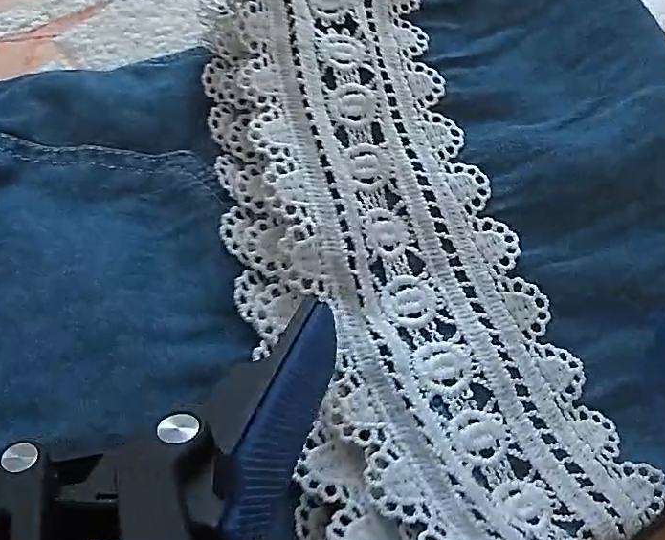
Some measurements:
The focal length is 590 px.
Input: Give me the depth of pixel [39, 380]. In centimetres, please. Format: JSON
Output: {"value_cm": 11.4}
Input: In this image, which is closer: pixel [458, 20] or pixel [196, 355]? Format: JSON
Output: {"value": "pixel [196, 355]"}
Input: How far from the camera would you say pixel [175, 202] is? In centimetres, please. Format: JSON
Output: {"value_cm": 15.2}
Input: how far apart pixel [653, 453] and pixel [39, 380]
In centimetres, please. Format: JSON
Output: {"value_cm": 15.5}
